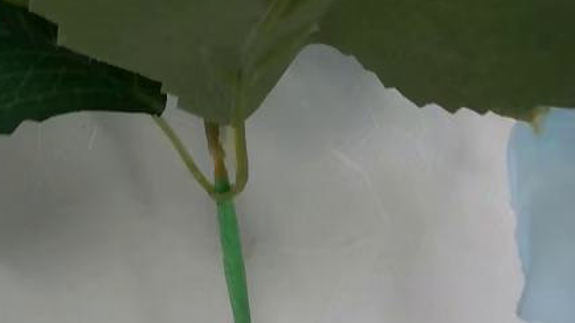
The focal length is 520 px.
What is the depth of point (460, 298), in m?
0.16
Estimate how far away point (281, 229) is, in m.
0.15
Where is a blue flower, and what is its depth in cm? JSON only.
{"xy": [542, 167], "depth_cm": 15.3}
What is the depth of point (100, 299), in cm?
15.5
